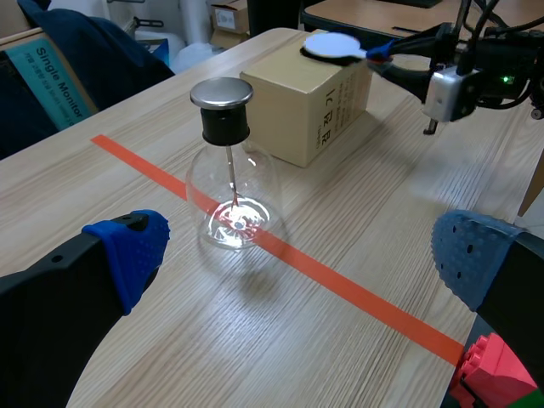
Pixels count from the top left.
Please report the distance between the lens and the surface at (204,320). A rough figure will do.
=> The depth is 29cm.
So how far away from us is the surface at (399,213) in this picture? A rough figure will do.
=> 37cm, roughly.
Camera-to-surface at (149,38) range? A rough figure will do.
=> Maybe 220cm.
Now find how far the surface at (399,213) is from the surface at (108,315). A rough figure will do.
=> About 34cm.
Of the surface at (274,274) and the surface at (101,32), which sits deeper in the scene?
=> The surface at (101,32) sits farther back.
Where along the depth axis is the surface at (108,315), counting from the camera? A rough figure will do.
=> Somewhere near 8cm.
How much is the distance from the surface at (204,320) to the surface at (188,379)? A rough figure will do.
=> Roughly 5cm.
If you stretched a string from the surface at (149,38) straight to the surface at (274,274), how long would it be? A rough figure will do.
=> My estimate is 239cm.
